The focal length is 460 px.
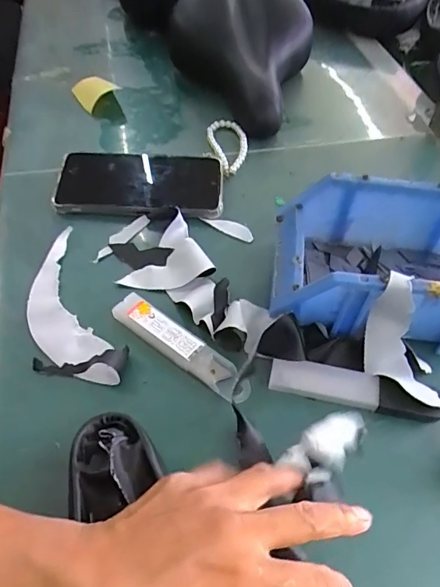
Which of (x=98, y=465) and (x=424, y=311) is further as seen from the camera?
(x=424, y=311)

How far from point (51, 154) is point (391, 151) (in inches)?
17.75

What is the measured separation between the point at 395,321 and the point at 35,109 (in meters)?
0.529

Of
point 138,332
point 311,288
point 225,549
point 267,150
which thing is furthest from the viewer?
point 267,150

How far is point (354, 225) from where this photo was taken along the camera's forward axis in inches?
16.76

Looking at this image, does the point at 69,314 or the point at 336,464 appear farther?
the point at 69,314

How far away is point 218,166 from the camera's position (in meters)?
0.483

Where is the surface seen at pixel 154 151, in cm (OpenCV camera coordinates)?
(-7.6, -16.3, 52.7)

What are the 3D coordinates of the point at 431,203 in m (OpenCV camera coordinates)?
(0.178, -0.076, 0.386)

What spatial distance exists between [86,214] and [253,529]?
0.340 meters

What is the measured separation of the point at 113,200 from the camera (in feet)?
1.500

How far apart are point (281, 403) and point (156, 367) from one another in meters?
0.099

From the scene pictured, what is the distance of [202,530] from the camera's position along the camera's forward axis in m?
0.198

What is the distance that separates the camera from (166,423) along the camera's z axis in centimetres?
32.6

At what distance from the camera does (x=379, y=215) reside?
41.2 cm

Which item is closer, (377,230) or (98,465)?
(98,465)

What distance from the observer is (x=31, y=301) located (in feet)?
1.268

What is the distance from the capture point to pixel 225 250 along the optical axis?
44.2 cm

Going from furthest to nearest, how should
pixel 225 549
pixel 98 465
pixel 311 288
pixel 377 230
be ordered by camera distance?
1. pixel 377 230
2. pixel 311 288
3. pixel 98 465
4. pixel 225 549

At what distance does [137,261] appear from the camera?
0.419 m

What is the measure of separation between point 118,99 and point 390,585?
23.10 inches

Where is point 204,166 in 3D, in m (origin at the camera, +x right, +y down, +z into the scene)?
(-0.017, -0.132, 0.479)

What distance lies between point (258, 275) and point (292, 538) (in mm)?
241
